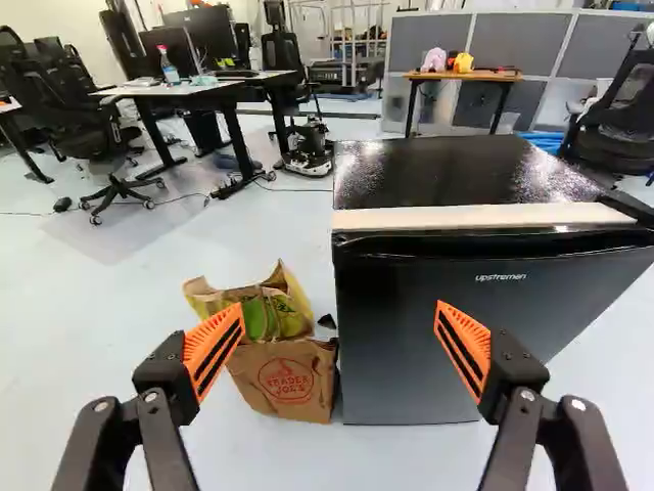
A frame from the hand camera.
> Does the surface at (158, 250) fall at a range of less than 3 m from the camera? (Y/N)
Y
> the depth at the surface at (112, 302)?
1.22 m
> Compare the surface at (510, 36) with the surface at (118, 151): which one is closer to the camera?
the surface at (118, 151)
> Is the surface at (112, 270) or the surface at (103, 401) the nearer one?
the surface at (103, 401)
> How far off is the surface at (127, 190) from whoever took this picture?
1.91 m
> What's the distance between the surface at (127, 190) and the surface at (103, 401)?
2.47 m
